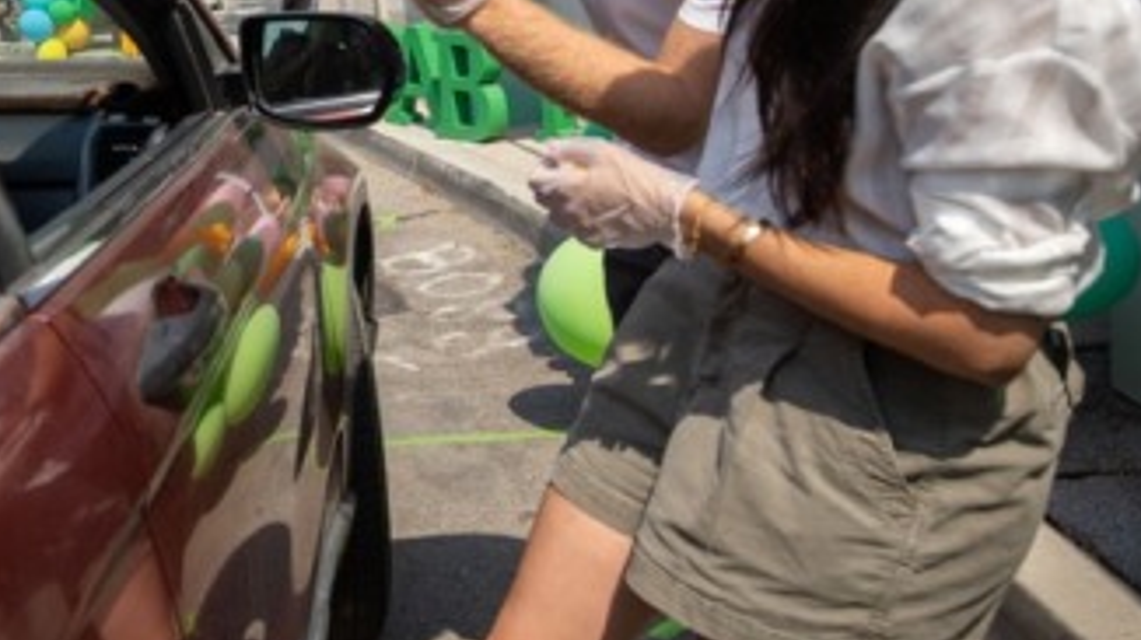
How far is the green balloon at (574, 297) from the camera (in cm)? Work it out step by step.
Endpoints: (568, 239), (588, 370)
Physical size ≈ 31.2 cm
Size in the image = √((588 - 568)² + (370 - 239)²) = 133 px
Focal length ≈ 1530 px
Depth = focal length · physical size / size in the image = 1530 · 31.2 / 133 = 358.9 cm
